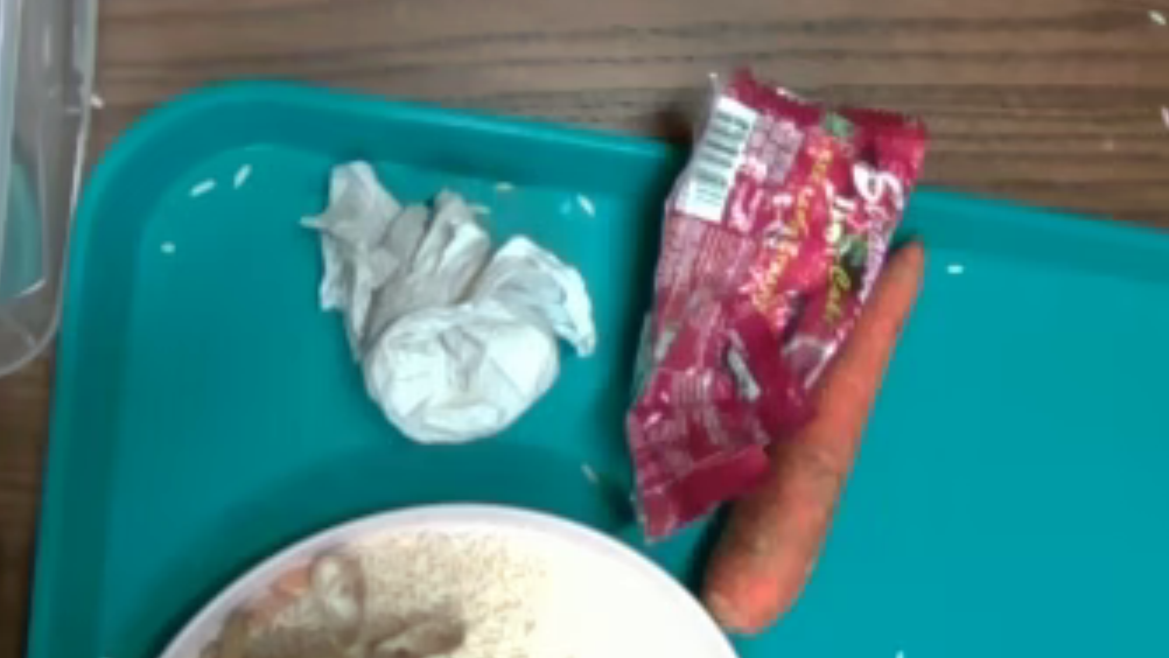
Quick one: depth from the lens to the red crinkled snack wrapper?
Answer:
About 31.9cm
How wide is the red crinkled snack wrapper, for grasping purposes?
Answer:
About 5.7cm
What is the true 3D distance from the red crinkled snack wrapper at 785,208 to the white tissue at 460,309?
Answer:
About 9.5cm
